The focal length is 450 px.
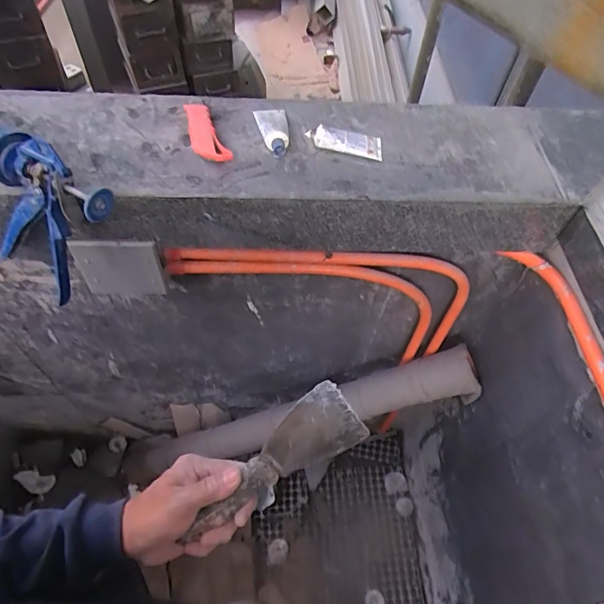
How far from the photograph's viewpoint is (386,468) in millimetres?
1520

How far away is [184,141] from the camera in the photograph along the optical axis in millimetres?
639

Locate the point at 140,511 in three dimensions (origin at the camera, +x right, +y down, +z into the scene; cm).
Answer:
(-14.2, 18.5, 39.9)

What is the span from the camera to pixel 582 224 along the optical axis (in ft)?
1.957

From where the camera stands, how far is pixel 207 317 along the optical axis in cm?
91.7

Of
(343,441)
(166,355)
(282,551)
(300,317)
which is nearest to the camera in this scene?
(343,441)

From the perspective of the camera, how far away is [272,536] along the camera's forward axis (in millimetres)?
1418

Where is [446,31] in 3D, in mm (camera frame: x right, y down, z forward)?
(696, -1308, 2190)

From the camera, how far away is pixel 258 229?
635mm

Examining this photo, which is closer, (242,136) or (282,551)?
(242,136)

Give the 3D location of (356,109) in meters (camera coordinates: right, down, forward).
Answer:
(0.085, -0.300, 0.706)

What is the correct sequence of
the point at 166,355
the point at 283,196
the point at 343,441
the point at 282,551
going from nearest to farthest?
the point at 343,441
the point at 283,196
the point at 166,355
the point at 282,551

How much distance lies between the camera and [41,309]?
34.68 inches

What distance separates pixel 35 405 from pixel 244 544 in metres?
0.716

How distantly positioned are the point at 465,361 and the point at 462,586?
0.569 metres

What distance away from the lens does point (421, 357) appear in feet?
3.357

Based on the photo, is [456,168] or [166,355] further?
[166,355]

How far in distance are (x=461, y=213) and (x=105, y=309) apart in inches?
26.29

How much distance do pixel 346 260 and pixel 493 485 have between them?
552mm

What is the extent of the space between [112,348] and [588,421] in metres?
0.905

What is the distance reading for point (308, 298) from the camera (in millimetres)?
875

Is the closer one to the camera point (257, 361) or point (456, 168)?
point (456, 168)

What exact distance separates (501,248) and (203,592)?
1.244m
